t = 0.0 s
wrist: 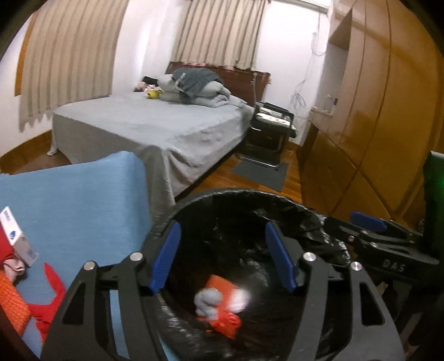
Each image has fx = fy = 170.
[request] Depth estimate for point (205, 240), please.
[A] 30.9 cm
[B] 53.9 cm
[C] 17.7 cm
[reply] A
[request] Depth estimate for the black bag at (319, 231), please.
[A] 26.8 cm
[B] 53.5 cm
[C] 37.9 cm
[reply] A
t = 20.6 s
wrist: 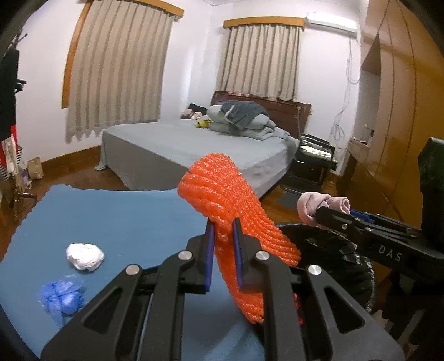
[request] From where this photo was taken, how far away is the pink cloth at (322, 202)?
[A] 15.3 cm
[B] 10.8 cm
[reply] A
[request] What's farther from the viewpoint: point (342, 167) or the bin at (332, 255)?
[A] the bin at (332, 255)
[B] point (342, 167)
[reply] B
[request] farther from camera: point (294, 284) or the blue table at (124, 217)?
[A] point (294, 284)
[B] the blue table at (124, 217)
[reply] B
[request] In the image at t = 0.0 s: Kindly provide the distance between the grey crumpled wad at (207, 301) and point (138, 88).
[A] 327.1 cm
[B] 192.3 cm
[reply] A
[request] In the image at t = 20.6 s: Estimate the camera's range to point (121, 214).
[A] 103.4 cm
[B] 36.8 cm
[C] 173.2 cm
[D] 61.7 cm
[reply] B
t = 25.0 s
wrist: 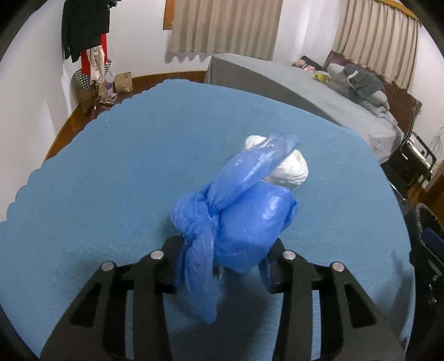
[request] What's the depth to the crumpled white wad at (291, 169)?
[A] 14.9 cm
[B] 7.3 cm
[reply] A
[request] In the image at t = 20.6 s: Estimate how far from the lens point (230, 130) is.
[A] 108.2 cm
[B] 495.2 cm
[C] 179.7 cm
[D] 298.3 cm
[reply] C
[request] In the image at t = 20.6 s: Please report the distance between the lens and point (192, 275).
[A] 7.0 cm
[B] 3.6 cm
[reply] A
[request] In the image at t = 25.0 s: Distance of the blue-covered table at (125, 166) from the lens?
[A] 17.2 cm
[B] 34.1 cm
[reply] A
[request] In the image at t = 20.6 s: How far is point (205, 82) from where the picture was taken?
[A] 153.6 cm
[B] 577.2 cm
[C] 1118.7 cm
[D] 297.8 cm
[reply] D
